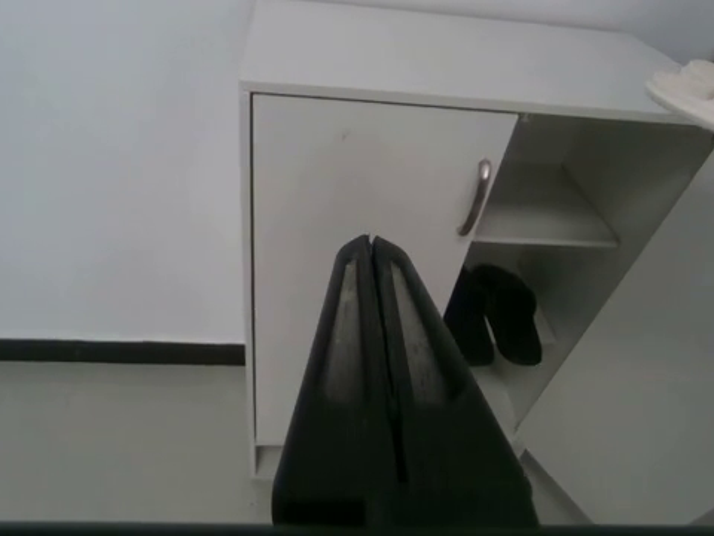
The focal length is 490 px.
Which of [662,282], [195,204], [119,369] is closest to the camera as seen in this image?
[662,282]

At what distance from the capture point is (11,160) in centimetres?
51.1

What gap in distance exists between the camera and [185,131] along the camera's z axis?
0.51m

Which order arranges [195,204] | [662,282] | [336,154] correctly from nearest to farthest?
1. [336,154]
2. [662,282]
3. [195,204]

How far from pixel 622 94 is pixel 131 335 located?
2.210 ft

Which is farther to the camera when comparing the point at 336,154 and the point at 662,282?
the point at 662,282

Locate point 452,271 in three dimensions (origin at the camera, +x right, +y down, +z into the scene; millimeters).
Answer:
(80, 3, 414)

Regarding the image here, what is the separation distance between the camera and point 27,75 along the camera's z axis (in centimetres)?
45.7

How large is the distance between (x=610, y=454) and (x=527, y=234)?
10.46 inches

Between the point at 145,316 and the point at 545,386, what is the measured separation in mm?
547

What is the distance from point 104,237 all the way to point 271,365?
295 millimetres

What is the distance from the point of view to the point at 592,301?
1.696 ft

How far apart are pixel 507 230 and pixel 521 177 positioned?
11.8 centimetres

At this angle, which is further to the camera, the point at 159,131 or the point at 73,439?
the point at 73,439

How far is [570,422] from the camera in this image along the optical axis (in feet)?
1.85

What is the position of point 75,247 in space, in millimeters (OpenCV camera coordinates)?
(-357, -26, 595)

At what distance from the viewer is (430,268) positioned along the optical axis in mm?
407

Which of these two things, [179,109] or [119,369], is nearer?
[179,109]

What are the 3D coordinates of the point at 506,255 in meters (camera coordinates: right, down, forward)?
(0.200, -0.017, 0.668)

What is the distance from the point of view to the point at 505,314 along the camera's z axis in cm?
58.7

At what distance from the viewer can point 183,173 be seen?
543 millimetres

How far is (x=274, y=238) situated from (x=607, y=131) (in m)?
0.37

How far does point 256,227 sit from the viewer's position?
0.35m
